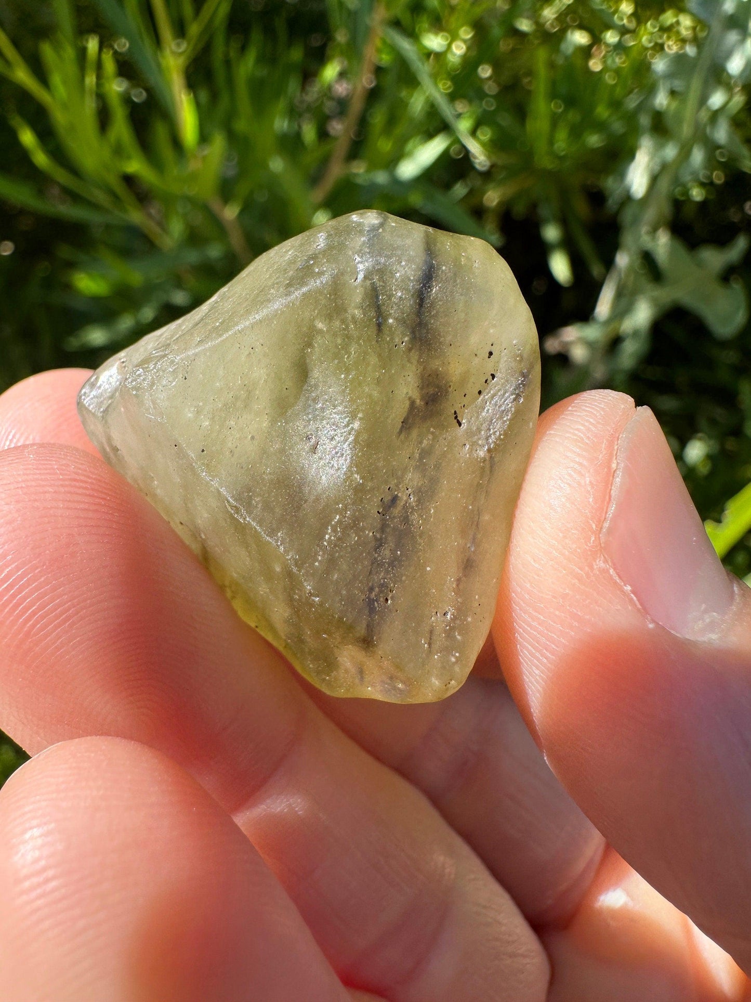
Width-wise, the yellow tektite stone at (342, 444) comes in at 3 centimeters.
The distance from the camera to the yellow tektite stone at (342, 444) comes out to 8 centimeters.
